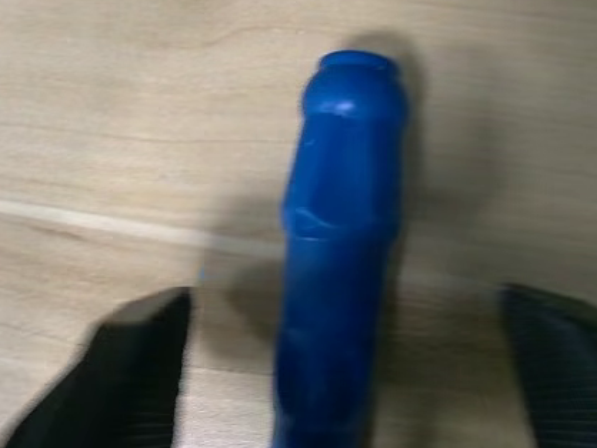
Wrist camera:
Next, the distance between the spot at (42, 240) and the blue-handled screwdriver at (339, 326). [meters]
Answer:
Roughly 0.068 meters
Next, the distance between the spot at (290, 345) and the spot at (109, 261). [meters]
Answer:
Roughly 0.045 meters
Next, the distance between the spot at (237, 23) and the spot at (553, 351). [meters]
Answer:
Roughly 0.087 meters
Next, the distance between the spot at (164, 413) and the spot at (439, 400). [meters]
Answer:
Roughly 0.049 meters
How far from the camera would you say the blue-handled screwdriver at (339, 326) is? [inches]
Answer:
Roughly 3.7 inches
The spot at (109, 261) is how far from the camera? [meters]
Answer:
Roughly 0.116 meters
